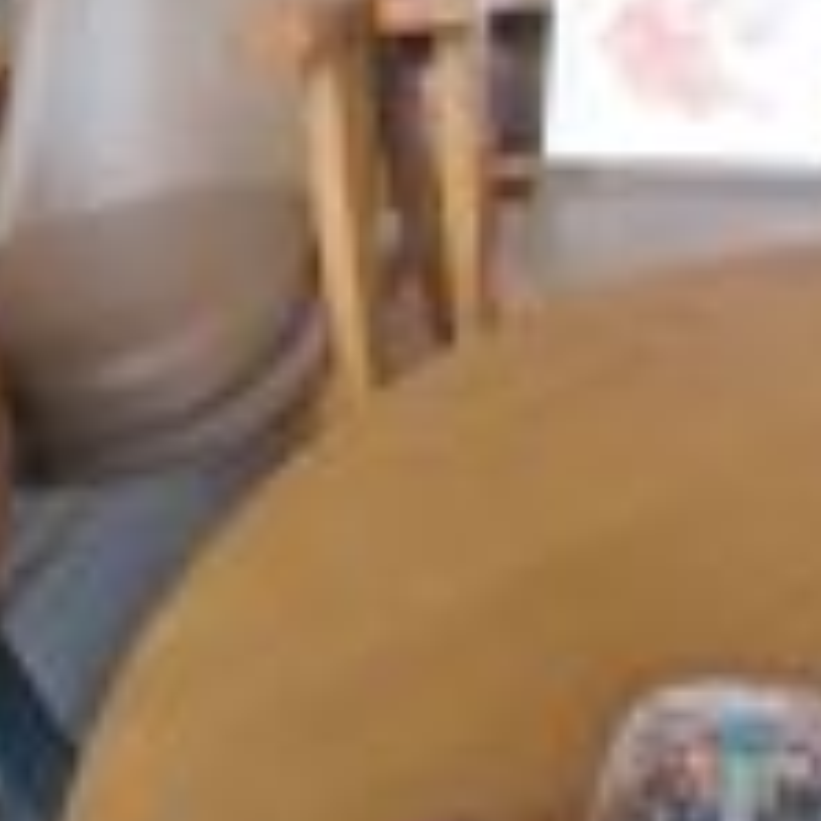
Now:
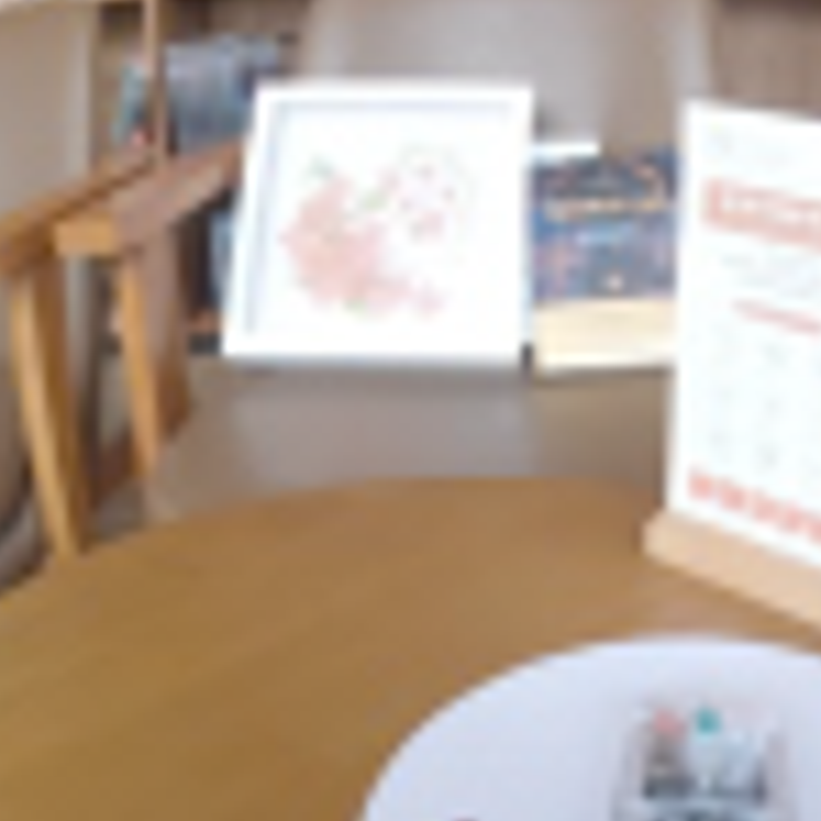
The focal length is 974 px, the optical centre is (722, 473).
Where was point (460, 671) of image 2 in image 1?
out of view
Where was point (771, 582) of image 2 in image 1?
out of view
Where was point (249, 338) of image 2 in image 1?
[571, 138]
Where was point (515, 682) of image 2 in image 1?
out of view
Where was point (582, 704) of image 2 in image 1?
out of view
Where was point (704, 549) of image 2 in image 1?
out of view
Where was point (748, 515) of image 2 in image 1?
out of view
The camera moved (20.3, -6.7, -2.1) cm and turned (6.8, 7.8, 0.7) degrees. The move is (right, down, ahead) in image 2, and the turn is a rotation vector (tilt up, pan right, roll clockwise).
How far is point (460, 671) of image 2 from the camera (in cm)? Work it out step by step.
In image 1: out of view, so can't triangulate
Depth by eye ≈ 39.8 cm
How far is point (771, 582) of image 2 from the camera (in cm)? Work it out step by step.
In image 1: out of view, so can't triangulate
Depth by eye ≈ 45.6 cm
